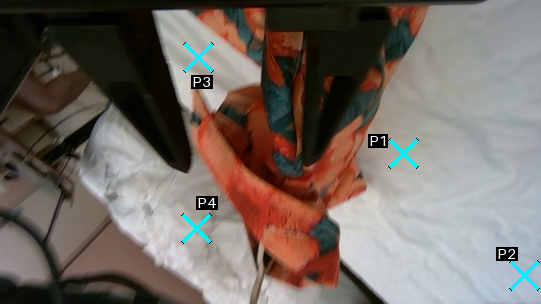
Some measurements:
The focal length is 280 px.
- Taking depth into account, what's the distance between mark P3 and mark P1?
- about 41.5 cm
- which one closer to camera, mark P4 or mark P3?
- mark P3
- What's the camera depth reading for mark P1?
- about 46.3 cm
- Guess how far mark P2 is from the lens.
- about 54.8 cm
